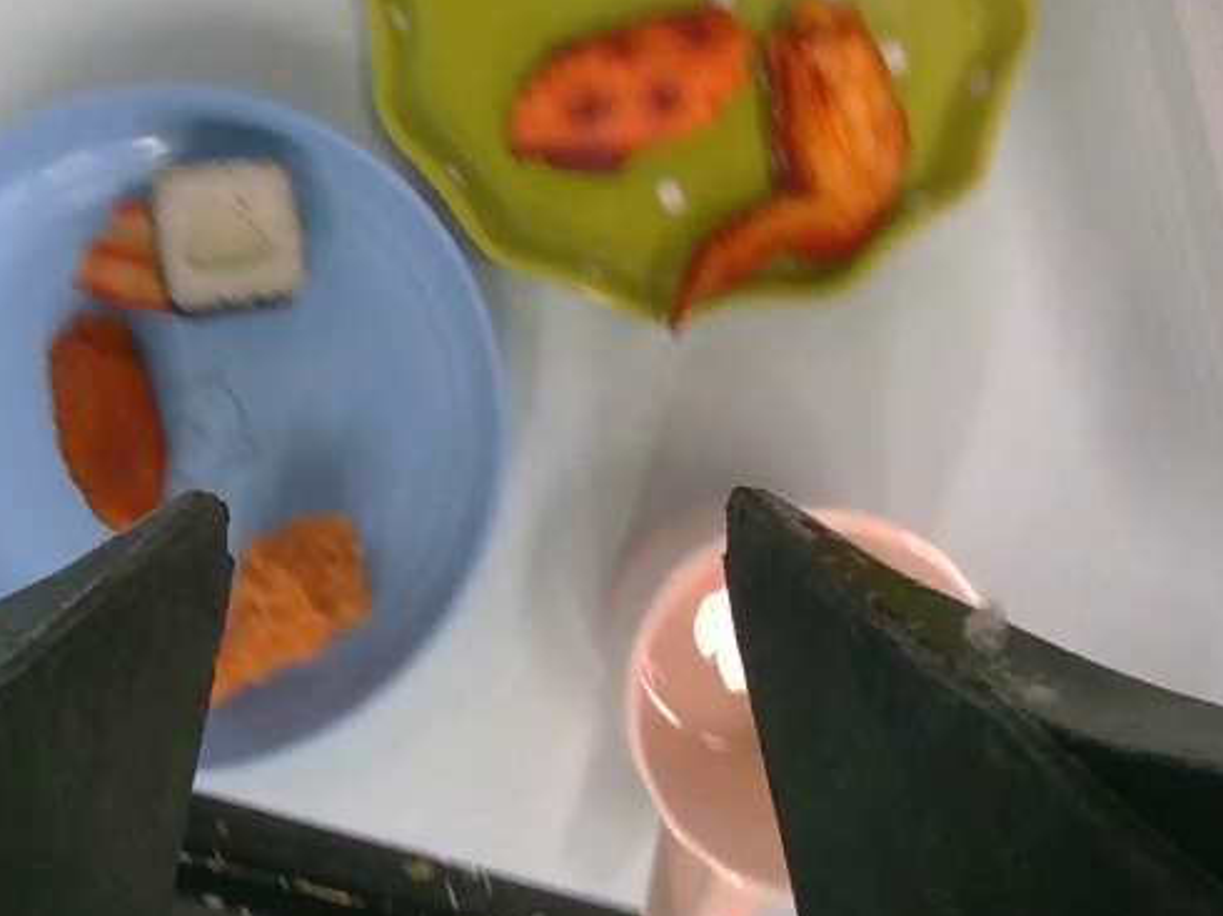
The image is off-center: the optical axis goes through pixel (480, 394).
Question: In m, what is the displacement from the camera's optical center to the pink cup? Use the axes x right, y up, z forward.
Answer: [0.056, -0.114, 0.251]

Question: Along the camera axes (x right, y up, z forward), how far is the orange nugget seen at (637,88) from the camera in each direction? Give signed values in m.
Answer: [0.044, 0.086, 0.303]

